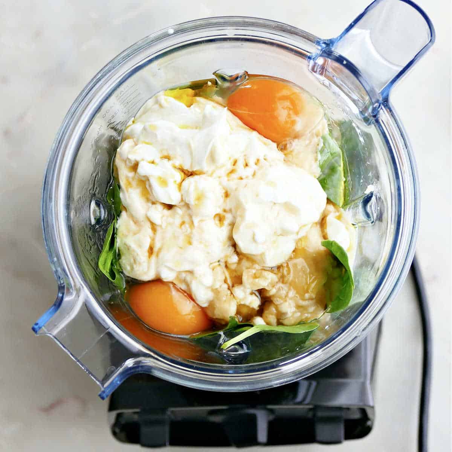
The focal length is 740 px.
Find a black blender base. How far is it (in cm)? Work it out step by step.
Position in the image: (253, 410)
Edge pixels: (110, 422), (373, 399)
Apparent span = √((373 - 110)² + (422 - 399)²) = 264 px
Real span ≈ 17.1 cm
Depth = focal length · real span / apparent span = 740 · 17.1 / 264 = 47.9 cm
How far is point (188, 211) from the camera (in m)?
0.422
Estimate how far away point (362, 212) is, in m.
0.463
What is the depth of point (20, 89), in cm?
53.6
